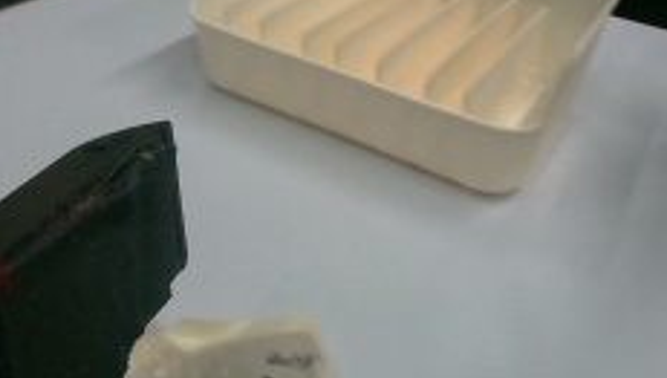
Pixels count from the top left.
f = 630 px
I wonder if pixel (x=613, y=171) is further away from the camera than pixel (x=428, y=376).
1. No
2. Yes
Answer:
2
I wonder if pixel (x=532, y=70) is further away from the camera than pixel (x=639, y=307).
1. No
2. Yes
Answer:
2
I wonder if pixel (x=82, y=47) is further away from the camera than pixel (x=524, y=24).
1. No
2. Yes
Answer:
2
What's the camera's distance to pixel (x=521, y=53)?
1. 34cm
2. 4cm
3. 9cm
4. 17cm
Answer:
1
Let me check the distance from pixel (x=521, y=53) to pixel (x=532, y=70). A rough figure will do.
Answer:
3cm.
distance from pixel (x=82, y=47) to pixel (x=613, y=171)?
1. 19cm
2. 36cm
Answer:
2
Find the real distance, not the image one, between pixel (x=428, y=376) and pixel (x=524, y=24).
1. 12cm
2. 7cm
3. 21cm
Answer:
3
